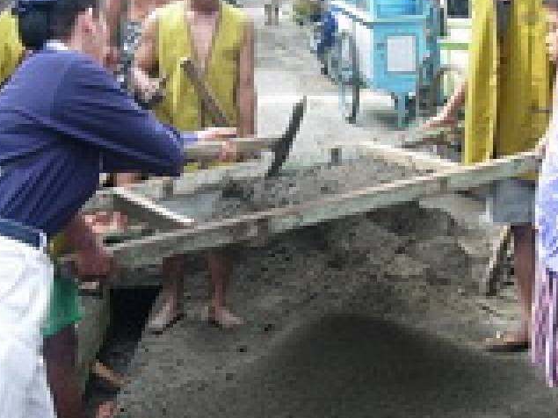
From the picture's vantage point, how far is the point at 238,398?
506 centimetres

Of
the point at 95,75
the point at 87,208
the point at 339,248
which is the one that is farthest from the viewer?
the point at 339,248

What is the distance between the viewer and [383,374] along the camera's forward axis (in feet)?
16.5

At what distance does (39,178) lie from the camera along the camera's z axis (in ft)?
11.2

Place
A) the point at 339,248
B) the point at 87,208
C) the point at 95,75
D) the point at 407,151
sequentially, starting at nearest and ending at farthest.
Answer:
the point at 95,75
the point at 87,208
the point at 407,151
the point at 339,248

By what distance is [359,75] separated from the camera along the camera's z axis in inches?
465

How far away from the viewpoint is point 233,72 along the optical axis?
5.75 meters

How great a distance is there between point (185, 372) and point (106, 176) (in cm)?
126

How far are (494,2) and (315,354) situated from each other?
5.85 feet

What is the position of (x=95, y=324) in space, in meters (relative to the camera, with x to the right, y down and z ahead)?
(-0.95, 0.60, 5.88)

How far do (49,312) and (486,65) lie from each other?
2.31m

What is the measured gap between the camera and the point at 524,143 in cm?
520

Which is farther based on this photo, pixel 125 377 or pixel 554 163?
pixel 125 377

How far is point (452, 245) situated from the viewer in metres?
6.72

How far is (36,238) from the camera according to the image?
3.41 metres

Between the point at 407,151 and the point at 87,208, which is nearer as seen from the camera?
the point at 87,208

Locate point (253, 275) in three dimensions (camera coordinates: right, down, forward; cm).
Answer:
(-15, 38, 648)

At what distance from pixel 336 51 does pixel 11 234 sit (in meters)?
10.3

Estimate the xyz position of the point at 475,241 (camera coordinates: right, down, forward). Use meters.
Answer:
(1.27, 0.21, 7.33)

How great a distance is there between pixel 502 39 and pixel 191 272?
2.42m

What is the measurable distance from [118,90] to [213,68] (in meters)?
2.22

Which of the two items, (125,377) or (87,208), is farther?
(125,377)

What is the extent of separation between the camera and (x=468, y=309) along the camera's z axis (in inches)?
239
